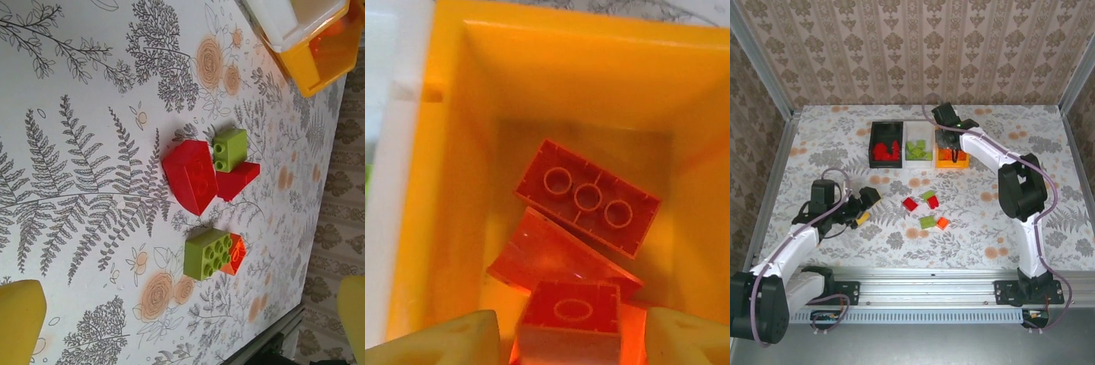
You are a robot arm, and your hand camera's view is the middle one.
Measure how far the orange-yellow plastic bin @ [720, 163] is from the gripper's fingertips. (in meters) 0.09 meters
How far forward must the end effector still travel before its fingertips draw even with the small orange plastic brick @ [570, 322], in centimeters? 1 centimeter
